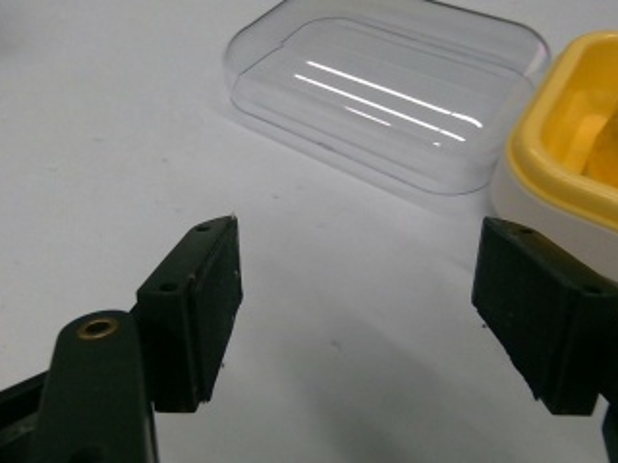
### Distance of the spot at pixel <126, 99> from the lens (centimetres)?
20.6

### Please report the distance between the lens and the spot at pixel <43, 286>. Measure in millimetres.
147

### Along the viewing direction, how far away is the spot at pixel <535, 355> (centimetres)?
7.4

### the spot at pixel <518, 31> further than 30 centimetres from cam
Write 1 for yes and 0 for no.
0

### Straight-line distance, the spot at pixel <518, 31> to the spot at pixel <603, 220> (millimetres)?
155

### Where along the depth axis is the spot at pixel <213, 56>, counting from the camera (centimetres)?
22.3

